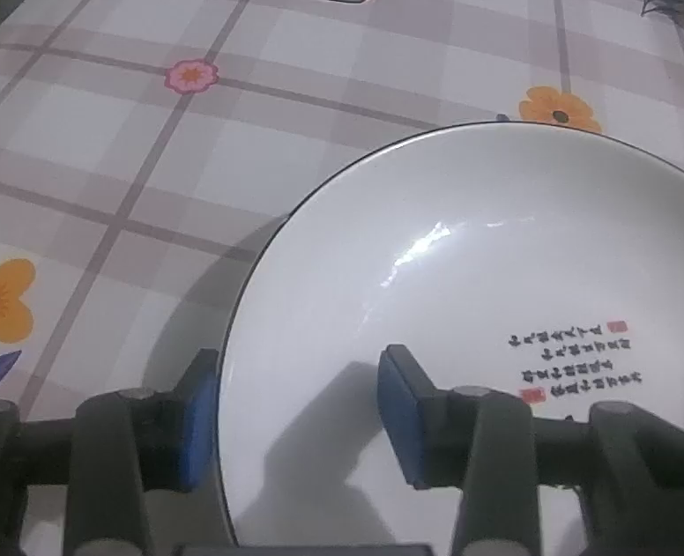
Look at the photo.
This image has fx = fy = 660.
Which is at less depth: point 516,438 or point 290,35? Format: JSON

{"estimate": "point 516,438"}

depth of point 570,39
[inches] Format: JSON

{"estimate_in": 11.5}

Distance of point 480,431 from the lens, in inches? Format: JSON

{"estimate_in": 3.8}

